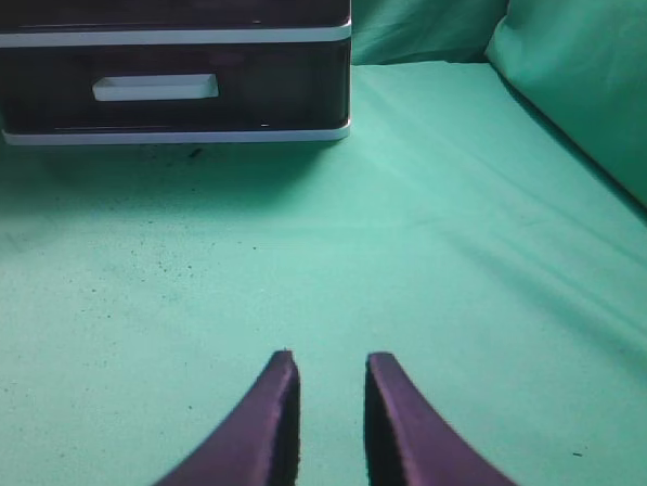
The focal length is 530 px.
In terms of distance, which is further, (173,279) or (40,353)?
(173,279)

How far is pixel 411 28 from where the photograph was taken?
0.620m

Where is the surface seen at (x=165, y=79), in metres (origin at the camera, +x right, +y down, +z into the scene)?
(-0.133, -0.137, 0.449)

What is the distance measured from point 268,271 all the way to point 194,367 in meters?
0.083

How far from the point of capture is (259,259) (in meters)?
0.361

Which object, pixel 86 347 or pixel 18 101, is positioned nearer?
pixel 86 347

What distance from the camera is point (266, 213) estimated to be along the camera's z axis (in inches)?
15.91

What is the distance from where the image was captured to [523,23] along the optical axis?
554 millimetres

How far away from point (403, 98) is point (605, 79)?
0.204m

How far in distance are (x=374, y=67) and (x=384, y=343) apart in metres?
0.427

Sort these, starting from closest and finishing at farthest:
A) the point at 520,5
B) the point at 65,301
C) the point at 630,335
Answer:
the point at 630,335 < the point at 65,301 < the point at 520,5

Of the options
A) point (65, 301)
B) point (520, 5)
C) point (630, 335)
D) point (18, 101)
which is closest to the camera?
point (630, 335)

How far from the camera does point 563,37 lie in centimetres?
46.5

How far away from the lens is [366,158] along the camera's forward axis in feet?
1.516

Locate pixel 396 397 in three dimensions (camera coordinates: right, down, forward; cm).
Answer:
(1.3, 2.7, 9.3)

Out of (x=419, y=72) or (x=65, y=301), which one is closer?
(x=65, y=301)

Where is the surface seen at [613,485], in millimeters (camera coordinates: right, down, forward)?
(125, 104, 231)

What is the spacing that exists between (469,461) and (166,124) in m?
0.463

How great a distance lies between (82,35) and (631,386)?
459mm

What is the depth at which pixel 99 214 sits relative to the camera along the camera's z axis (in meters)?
0.412

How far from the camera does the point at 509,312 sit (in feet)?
1.023

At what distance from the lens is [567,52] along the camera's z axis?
456 millimetres
